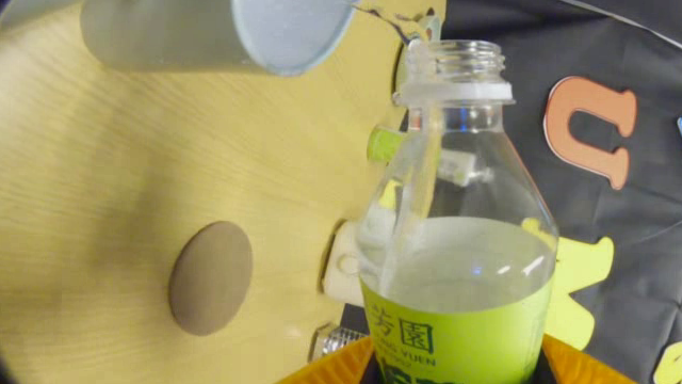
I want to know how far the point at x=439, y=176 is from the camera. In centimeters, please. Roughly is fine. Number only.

9

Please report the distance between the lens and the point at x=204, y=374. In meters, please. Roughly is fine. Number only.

0.28

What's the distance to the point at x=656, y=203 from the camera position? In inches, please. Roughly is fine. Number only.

25

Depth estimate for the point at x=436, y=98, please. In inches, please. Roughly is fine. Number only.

4

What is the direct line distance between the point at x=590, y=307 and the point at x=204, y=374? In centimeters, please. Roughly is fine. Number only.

83

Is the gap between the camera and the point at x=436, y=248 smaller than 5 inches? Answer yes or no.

yes

